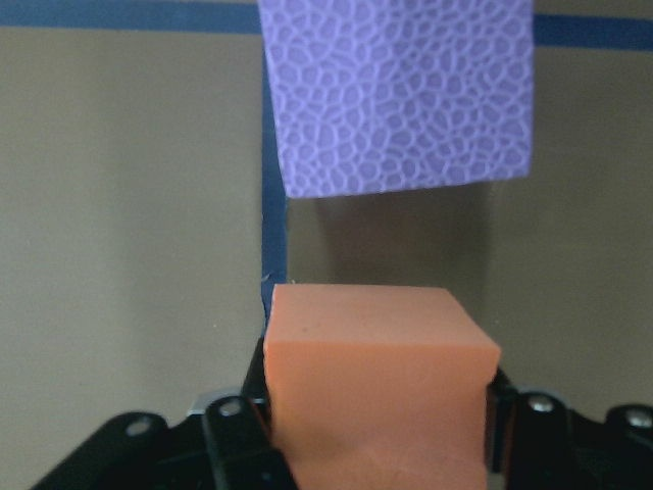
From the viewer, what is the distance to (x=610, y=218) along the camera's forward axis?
0.575 feet

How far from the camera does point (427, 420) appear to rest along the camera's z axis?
0.413 feet

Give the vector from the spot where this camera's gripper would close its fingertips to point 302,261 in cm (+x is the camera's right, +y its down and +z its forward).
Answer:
(-2.4, -3.1, 2.7)

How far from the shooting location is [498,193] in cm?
17.4

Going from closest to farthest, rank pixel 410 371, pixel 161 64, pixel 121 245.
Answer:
pixel 410 371 → pixel 161 64 → pixel 121 245

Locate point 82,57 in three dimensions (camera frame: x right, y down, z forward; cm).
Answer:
(-8.8, -6.5, 16.6)

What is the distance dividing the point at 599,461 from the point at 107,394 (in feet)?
0.629

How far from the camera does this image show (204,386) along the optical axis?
0.674 ft

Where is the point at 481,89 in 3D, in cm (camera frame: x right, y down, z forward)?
(3.1, -3.2, 10.0)

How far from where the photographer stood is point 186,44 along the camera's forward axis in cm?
16.3

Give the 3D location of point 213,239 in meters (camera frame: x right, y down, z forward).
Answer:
(-0.047, -0.002, 0.185)

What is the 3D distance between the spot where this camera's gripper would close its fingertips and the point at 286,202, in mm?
65

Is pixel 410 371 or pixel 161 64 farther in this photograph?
pixel 161 64

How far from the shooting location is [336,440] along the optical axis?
126mm

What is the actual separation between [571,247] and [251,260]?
12.2cm

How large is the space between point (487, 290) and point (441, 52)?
11.1 cm

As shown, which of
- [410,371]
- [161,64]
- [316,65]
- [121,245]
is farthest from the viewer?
[121,245]

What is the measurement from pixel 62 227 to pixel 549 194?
185mm

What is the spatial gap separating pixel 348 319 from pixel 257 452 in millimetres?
60

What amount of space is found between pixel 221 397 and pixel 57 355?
0.130 meters

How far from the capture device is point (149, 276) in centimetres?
19.1

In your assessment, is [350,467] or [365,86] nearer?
[365,86]

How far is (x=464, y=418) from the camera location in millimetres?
124

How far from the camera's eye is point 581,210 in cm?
17.5

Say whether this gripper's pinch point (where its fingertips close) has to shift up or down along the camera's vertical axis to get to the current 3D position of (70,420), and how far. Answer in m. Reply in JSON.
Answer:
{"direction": "down", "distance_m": 0.041}

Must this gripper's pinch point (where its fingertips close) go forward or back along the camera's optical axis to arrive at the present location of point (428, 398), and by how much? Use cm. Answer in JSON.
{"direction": "back", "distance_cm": 3.5}

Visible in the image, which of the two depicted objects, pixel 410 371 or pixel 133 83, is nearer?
pixel 410 371
